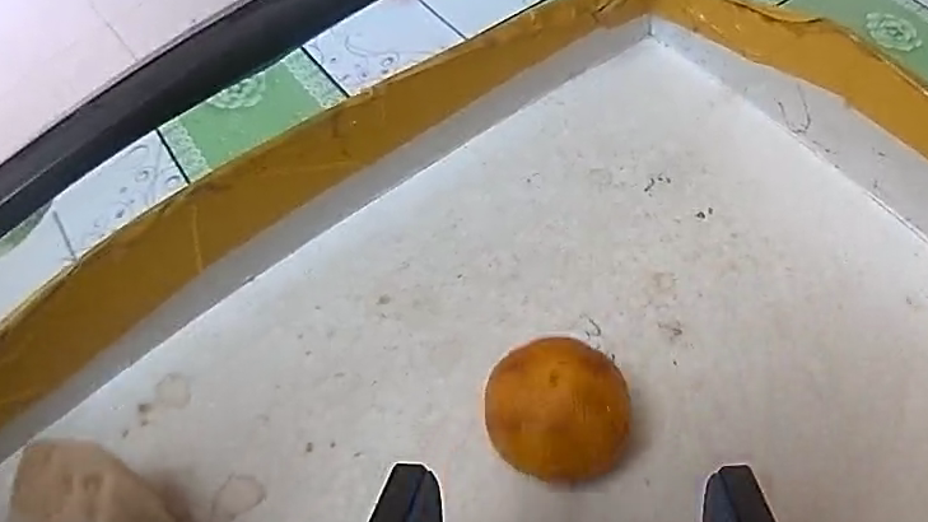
(1) If you stood behind the lens, would the beige chunk located at (85, 516) be on your right compared to the orange located at (559, 408)? Return JSON.
Solution: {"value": "no"}
(2) Suppose the frame were flipped horizontally; would the orange located at (559, 408) then be leftward of the beige chunk located at (85, 516)? Return JSON.
Solution: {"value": "yes"}
(3) Picture a shutter sliding up over the image from the bottom. Which gets covered first: the orange located at (559, 408) or the beige chunk located at (85, 516)? Return JSON.
Solution: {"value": "the beige chunk"}
